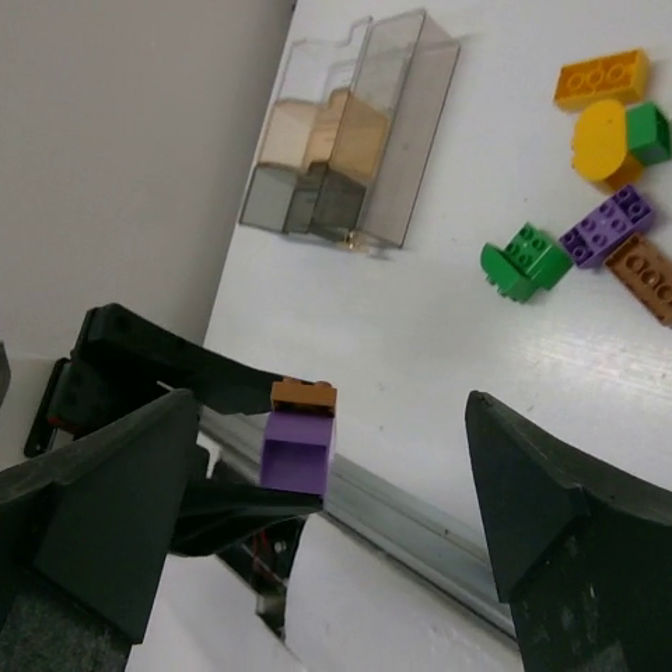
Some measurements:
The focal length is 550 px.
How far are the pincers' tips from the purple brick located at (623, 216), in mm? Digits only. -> 326
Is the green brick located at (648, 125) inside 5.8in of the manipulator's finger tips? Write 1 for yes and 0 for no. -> 0
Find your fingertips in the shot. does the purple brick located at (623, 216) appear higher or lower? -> higher
